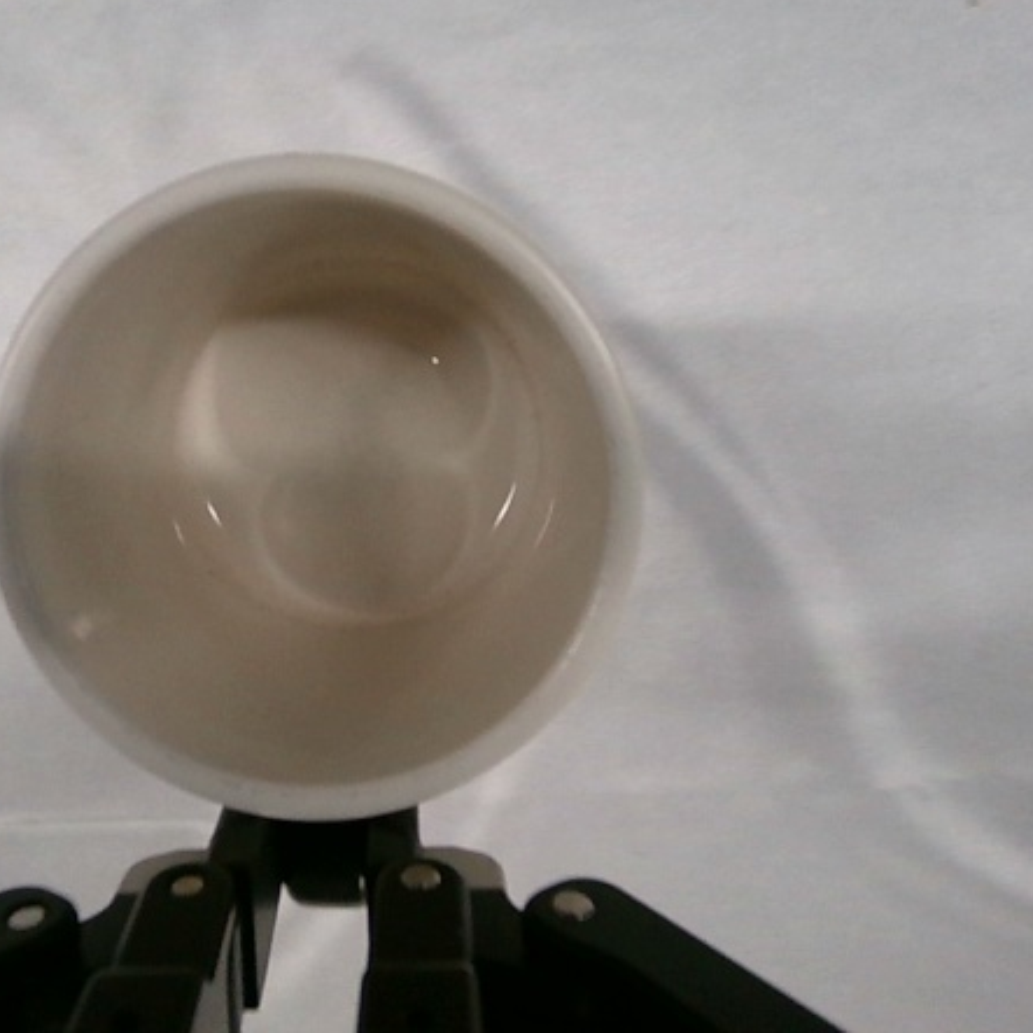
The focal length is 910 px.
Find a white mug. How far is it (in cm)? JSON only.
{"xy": [311, 467], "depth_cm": 19.9}
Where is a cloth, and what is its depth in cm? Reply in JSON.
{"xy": [812, 148], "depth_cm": 29.0}
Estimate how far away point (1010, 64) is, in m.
0.282
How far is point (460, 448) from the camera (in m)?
0.198
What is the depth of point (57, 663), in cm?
13.4
